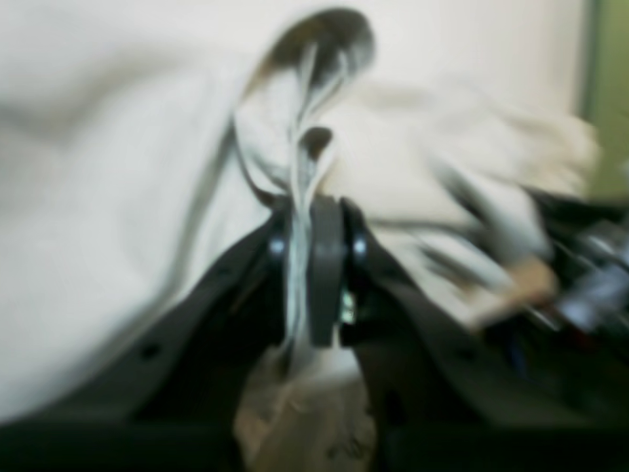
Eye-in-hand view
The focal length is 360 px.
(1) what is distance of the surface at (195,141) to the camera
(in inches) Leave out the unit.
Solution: 6.1
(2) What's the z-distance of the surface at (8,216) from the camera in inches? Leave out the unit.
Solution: 5.1
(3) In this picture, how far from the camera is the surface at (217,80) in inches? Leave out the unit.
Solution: 6.3
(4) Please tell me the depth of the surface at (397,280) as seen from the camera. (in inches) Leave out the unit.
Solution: 3.4
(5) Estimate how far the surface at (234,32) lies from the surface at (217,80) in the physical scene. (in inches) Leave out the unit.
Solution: 0.9
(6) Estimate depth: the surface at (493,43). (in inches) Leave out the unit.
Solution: 10.9
